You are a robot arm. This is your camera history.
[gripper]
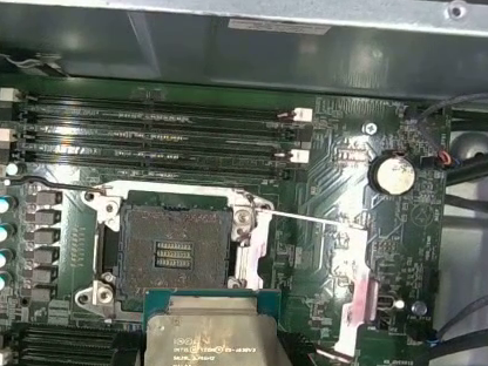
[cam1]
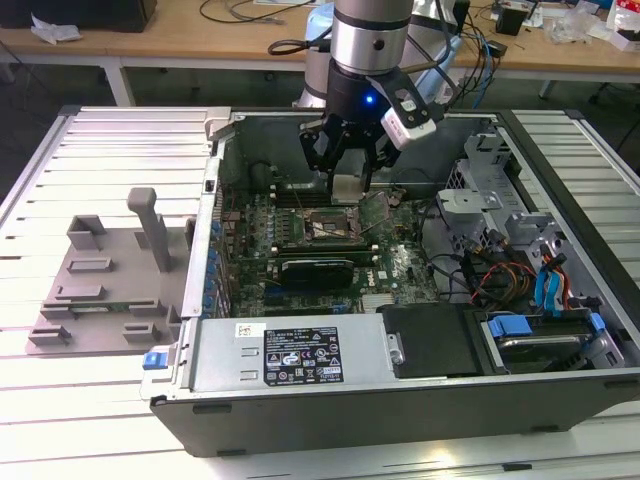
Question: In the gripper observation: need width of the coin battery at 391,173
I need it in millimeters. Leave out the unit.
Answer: 24

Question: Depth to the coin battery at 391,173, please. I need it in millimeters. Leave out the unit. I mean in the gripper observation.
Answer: 244

